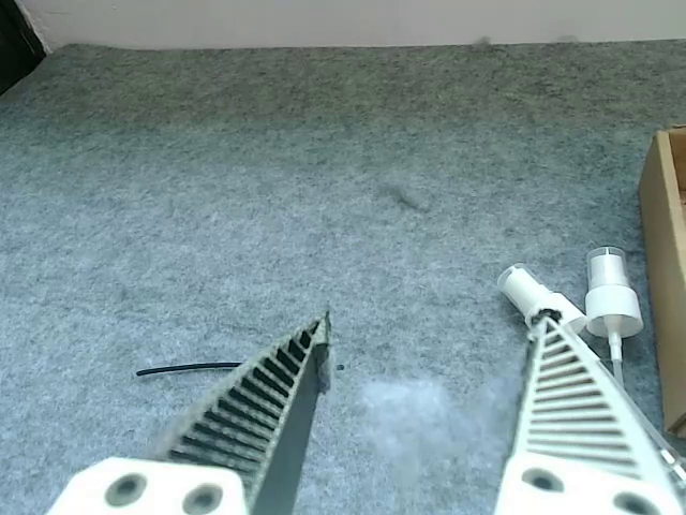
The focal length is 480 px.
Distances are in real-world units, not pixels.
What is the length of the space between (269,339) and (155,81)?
0.999 feet

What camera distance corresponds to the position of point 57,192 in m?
0.363

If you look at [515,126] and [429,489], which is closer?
[429,489]

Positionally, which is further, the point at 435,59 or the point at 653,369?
the point at 435,59

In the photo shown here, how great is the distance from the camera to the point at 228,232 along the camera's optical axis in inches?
12.24

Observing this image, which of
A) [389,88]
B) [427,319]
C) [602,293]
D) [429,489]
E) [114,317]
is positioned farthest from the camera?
[389,88]

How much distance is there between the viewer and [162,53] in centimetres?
47.3

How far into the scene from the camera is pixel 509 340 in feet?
0.775

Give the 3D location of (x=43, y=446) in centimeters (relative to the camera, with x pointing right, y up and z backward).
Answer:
(-14.7, -9.4, -23.9)

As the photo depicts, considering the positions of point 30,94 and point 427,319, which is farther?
point 30,94

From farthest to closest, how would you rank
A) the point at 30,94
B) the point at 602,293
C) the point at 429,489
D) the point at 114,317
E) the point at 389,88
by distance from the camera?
the point at 30,94
the point at 389,88
the point at 114,317
the point at 602,293
the point at 429,489

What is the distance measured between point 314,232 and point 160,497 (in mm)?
234

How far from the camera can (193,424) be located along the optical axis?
0.304ft

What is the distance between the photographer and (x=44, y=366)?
0.881 feet

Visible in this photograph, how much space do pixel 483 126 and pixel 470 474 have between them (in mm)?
231

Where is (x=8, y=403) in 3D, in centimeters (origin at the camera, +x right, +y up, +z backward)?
(-17.8, -7.8, -25.7)

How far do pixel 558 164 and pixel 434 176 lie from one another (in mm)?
76

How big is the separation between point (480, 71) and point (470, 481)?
0.301 meters

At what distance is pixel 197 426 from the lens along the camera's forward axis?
0.305 feet

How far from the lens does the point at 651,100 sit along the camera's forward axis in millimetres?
329

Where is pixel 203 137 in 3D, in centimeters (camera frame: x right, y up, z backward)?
(-10.9, 9.2, -37.9)

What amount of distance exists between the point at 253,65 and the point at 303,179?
16.5cm

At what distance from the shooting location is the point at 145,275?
0.980 ft
